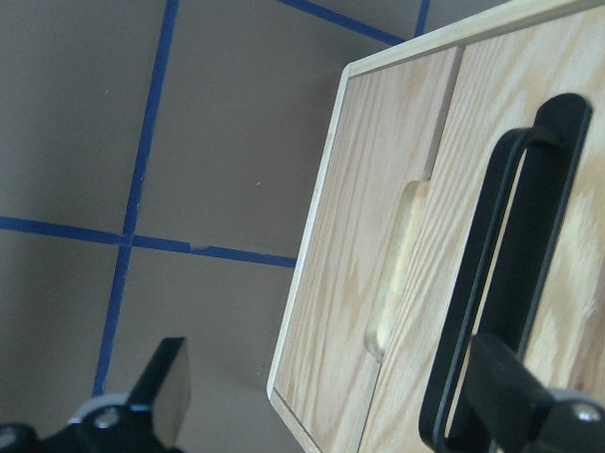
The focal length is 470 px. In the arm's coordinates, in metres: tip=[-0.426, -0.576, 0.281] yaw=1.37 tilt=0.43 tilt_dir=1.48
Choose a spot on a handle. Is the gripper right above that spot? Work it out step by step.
Handle: pixel (552, 142)
Where the gripper would land: (182, 236)
Error right in the picture ≈ 0.129 m
Error up in the picture ≈ 0.071 m
Picture right, in the arm's axes = (cos(yaw), sin(yaw)) = (cos(1.37), sin(1.37)) = (0.199, 0.980)
Picture up, in the arm's axes = (-sin(yaw), cos(yaw)) = (-0.980, 0.199)
Move = error right × picture right + error up × picture up = 0.129 × (0.199, 0.980) + 0.071 × (-0.980, 0.199) = (-0.044, 0.141) m
Target = tip + move = (-0.426, -0.576) + (-0.044, 0.141) = (-0.470, -0.435) m
Distance to move = √((-0.044)² + 0.141²) = 0.148 m
Lined up (within 0.02 m)? 0.148 ≥ 0.02, so no
